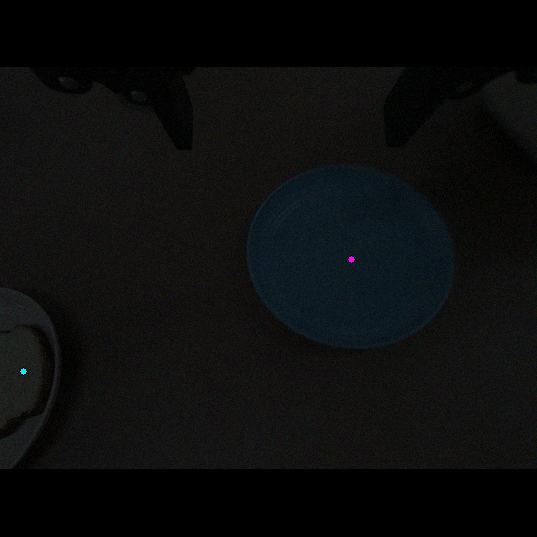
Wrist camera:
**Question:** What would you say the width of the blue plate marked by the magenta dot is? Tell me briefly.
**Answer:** Approximately 19.9 cm.

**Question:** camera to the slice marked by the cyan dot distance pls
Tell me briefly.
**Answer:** Depth: 29.9 cm.

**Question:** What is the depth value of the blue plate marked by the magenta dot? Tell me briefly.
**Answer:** The camera is 33.0 cm from the blue plate marked by the magenta dot.

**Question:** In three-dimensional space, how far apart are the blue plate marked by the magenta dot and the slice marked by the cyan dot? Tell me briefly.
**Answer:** About 33.1 cm.

